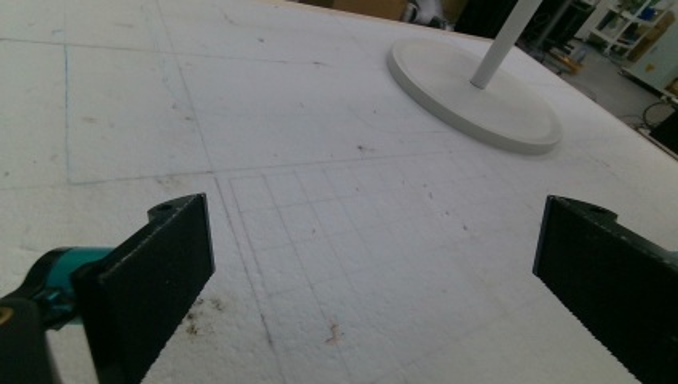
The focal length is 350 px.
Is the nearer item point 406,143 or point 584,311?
point 584,311

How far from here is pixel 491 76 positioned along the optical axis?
0.380 m

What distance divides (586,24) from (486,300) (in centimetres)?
445.2

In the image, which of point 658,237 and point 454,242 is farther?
point 658,237

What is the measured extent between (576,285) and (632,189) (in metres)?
0.384

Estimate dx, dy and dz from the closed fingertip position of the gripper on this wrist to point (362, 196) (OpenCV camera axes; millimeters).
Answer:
(5, -5, 105)

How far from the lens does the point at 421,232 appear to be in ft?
0.698

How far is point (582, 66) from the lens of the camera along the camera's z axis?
322.0 cm

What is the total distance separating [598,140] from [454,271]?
1.251 ft

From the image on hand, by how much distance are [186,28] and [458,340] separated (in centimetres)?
31.2

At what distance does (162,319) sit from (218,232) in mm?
100

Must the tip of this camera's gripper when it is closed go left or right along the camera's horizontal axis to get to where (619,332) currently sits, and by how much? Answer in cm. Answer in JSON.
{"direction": "right", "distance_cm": 4.9}

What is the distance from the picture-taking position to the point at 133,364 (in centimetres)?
6.0

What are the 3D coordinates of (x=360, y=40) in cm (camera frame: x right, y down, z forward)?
(2.5, -17.9, 41.0)

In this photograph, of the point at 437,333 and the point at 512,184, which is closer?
the point at 437,333

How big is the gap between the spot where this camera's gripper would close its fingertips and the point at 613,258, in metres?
0.064

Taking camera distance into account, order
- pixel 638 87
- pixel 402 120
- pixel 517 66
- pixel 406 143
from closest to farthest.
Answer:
pixel 406 143, pixel 402 120, pixel 517 66, pixel 638 87

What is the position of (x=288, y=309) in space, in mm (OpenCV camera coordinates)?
(-22, 51, 151)

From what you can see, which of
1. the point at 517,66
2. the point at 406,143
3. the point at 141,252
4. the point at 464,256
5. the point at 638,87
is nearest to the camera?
the point at 141,252

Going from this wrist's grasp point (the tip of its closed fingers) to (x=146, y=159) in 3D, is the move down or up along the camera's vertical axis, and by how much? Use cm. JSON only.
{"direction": "up", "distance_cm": 2.5}

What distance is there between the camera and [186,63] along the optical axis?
0.848 ft

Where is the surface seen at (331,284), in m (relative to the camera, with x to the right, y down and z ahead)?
(-0.004, 0.044, 0.167)

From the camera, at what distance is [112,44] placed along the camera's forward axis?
245 millimetres

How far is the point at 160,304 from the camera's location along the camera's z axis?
6.9 centimetres

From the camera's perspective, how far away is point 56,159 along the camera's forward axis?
166 mm

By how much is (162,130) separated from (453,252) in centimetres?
18.7

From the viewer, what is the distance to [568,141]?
0.403 metres
